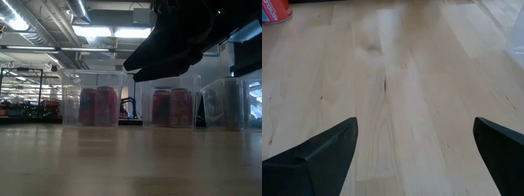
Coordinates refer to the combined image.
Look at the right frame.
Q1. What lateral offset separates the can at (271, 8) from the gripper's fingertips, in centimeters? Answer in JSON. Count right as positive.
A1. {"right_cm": -25.4}

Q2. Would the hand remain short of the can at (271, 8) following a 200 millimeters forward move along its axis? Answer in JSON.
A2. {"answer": true}

